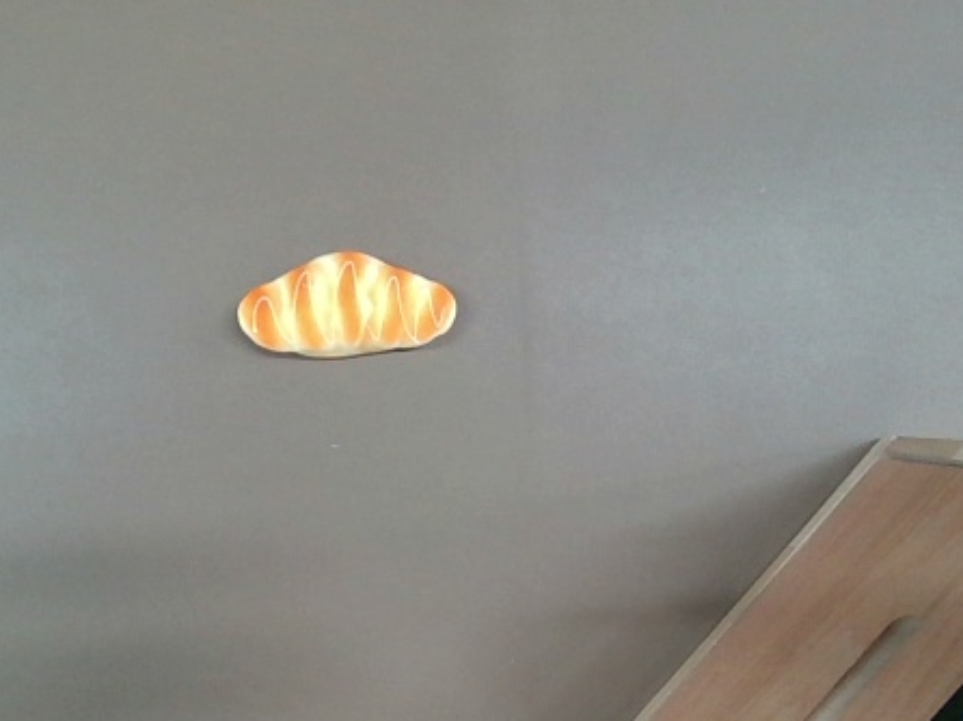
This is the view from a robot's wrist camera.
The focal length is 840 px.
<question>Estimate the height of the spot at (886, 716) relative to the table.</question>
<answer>18.2 centimetres.</answer>
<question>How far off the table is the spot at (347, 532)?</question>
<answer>0.0 centimetres.</answer>
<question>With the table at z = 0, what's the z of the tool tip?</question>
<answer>38.2 centimetres.</answer>
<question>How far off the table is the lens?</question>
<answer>54.3 centimetres.</answer>
